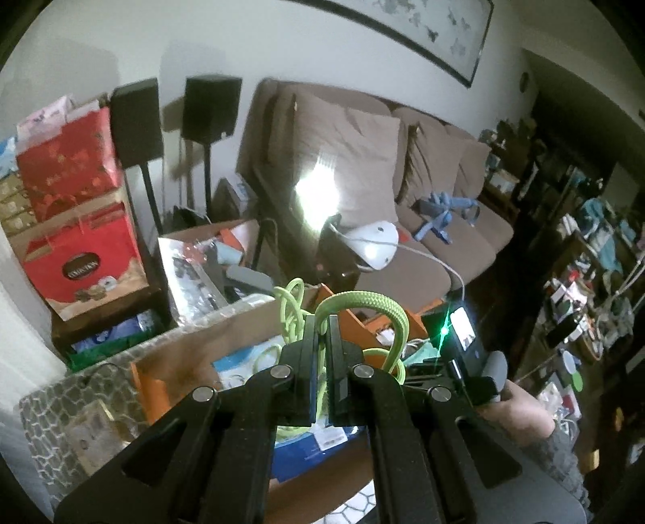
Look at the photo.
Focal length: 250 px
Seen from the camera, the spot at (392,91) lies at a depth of 114 cm.
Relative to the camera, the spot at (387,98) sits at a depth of 117 cm.
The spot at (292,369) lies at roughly 8 cm from the camera.
